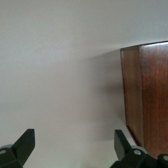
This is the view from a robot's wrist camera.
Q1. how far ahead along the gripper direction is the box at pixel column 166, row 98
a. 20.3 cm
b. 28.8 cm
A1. a

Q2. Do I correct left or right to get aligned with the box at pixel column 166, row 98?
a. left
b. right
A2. b

